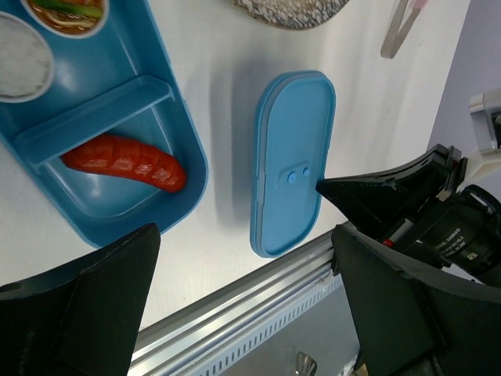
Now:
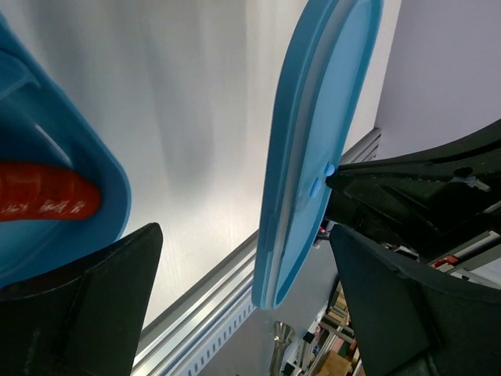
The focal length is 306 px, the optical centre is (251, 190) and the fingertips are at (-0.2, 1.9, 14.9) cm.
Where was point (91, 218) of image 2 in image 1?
[177, 194]
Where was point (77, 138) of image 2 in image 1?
[182, 135]
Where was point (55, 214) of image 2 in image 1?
[159, 182]
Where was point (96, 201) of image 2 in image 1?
[183, 182]
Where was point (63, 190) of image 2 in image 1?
[167, 167]
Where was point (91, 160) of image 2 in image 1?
[185, 154]
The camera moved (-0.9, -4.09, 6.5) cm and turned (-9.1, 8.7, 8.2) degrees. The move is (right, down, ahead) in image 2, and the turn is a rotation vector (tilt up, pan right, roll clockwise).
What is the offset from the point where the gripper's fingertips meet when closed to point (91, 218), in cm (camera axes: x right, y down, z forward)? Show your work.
Match in image 1: (177, 194)
Lens distortion: small
With the camera's turn undone = (177, 194) rotated by (9.1, -8.7, -8.2) degrees = (123, 159)
Parallax in y = 159 - 218 = -59 px
Pixels from centre = 159 - 190 = -31 px
Depth = (focal length * move down - pixels from centre * move ahead) / parallax = (306 * (-4.09) - (-31) * 6.5) / (-59) = (-1251.54 - (-201.5)) / (-59) = -1050.04 / (-59) = 17.8 cm
Right of the camera = (x - centre x) * depth / focal length = (91 - 251) * 17.8 / 306 = -9.3 cm
Down from the camera = (y - centre y) * depth / focal length = (218 - 190) * 17.8 / 306 = 1.6 cm
From the fingertips = (right, down, depth) - fingertips = (-9.3, 1.6, 17.8) - (-0.2, 1.9, 14.9) = (-9.1, -0.3, 2.9) cm
Between the fingers? no
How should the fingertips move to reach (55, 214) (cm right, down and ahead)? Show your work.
Match in image 1: (159, 182)
Lens distortion: small
With the camera's turn undone = (159, 182) rotated by (9.1, -8.7, -8.2) degrees = (100, 149)
Parallax in y = 149 - 214 = -65 px
Pixels from centre = 149 - 190 = -41 px
Depth = (focal length * move down - pixels from centre * move ahead) / parallax = (306 * (-4.09) - (-41) * 6.5) / (-65) = (-1251.54 - (-266.5)) / (-65) = -985.04 / (-65) = 15.2 cm
Right of the camera = (x - centre x) * depth / focal length = (55 - 251) * 15.2 / 306 = -9.7 cm
Down from the camera = (y - centre y) * depth / focal length = (214 - 190) * 15.2 / 306 = 1.2 cm
From the fingertips = (right, down, depth) - fingertips = (-9.7, 1.2, 15.2) - (-0.2, 1.9, 14.9) = (-9.5, -0.7, 0.3) cm
Between the fingers? no
